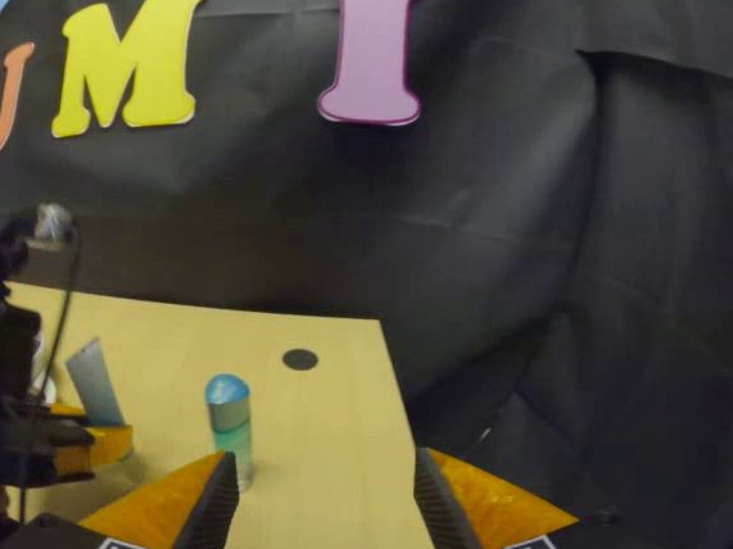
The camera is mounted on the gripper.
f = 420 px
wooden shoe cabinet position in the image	No wooden shoe cabinet visible
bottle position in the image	<230, 425>
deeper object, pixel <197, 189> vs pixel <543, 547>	Pixel <197, 189>
